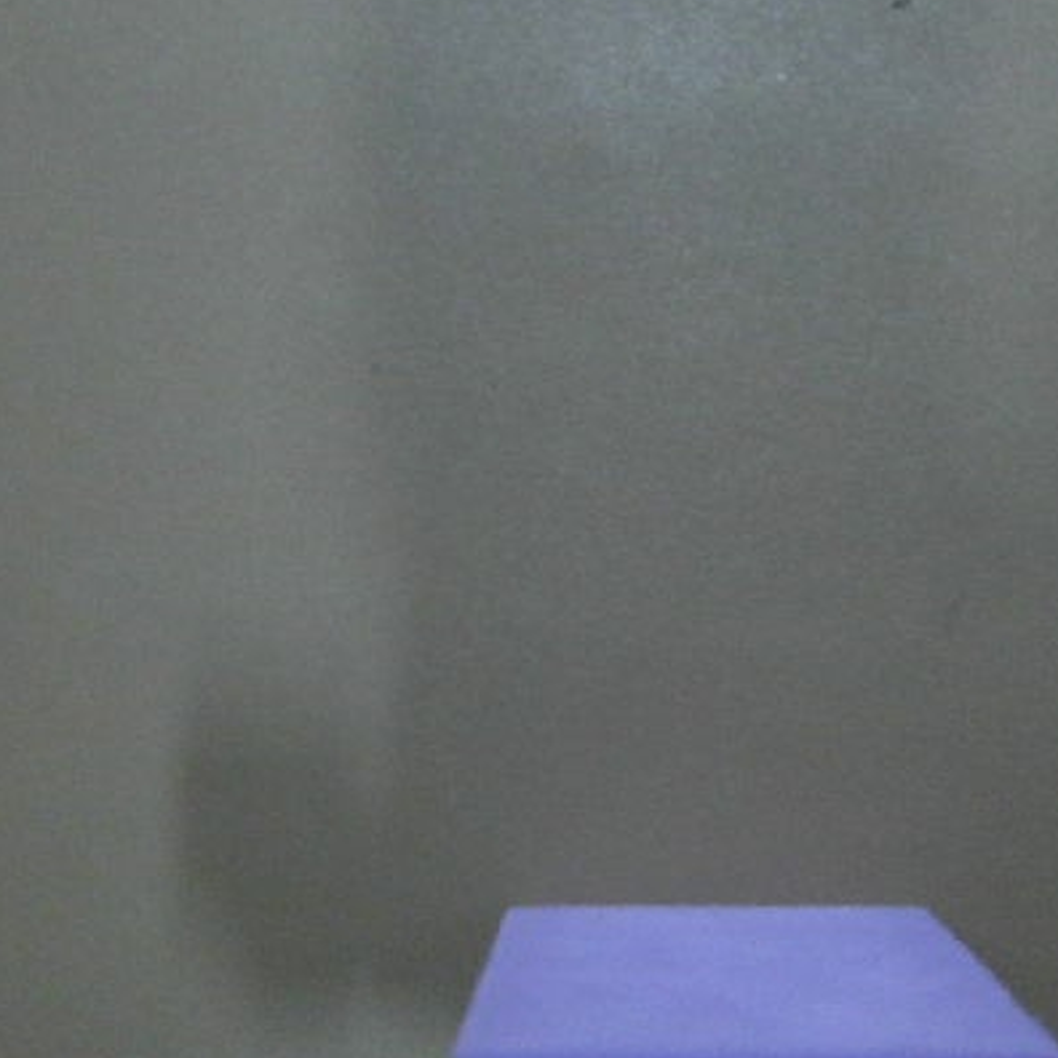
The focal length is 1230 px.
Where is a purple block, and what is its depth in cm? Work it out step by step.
Position in the image: (631, 1027)
Edge pixels: (463, 1029), (1043, 1029)
Apparent span = 1043 - 463 = 580 px
Real span ≈ 6.0 cm
Depth = focal length × real span / apparent span = 1230 × 6.0 / 580 = 12.7 cm
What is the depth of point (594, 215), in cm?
18.6
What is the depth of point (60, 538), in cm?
18.2
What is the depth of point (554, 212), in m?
0.186
